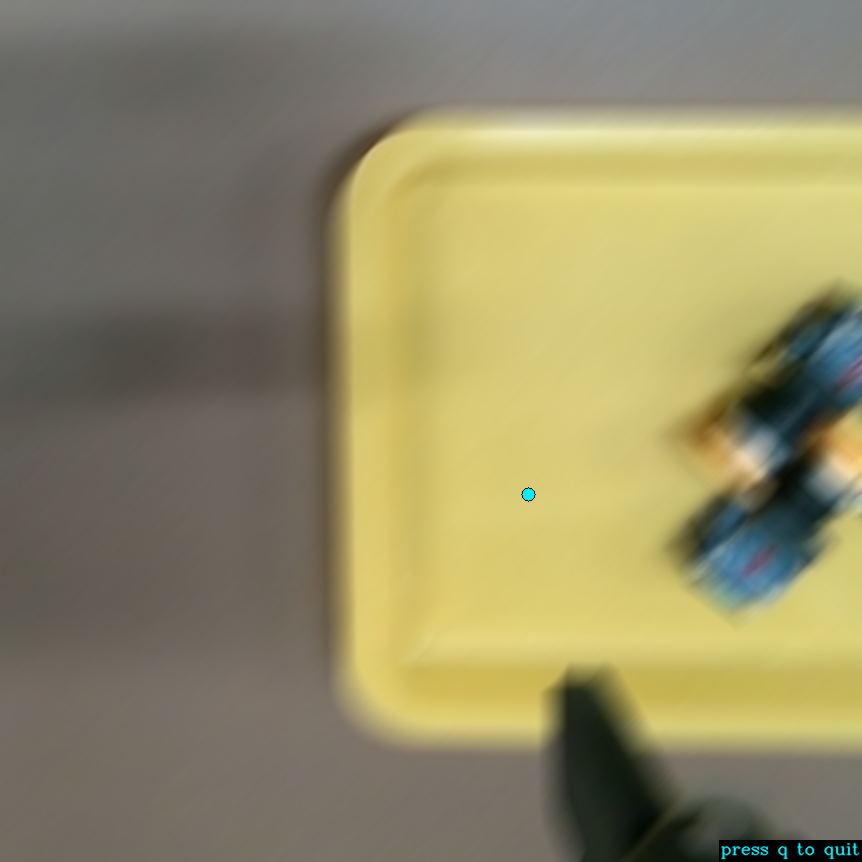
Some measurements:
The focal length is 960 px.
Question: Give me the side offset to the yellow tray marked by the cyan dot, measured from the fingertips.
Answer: 9.5 cm right.

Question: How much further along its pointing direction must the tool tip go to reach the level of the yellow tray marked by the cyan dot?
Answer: 23.7 cm.

